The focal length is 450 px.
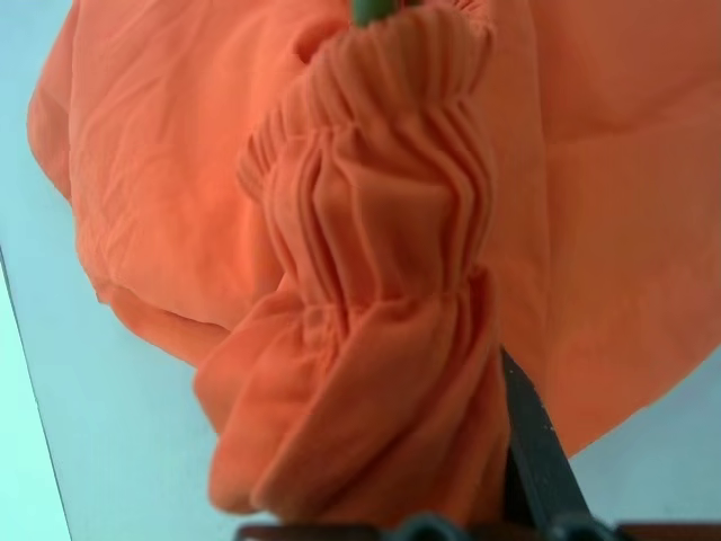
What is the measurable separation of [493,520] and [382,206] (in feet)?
0.164

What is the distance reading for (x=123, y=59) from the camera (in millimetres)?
148

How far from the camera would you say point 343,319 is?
6.6 centimetres

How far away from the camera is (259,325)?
0.238ft

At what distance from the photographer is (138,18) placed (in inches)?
5.86

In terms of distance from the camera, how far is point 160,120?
0.140 metres

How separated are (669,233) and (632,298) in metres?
0.022

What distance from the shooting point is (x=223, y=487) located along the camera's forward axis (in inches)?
2.72

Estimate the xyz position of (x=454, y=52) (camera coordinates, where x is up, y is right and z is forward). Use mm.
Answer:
(34, 15, 68)

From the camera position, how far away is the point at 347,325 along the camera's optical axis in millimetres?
66

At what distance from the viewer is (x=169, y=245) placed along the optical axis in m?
0.132

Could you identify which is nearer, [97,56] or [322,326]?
[322,326]

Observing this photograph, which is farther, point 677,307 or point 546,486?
point 677,307

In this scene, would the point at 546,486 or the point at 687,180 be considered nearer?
the point at 546,486

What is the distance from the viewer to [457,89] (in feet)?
0.229

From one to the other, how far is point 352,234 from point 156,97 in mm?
113

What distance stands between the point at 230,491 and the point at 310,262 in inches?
1.49

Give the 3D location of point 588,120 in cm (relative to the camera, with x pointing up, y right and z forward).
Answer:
(4.3, 6.4, 12.4)

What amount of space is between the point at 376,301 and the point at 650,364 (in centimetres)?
11.8

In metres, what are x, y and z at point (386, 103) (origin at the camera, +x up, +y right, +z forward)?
(0.025, 0.004, 0.067)

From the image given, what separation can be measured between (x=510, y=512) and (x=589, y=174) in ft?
0.322
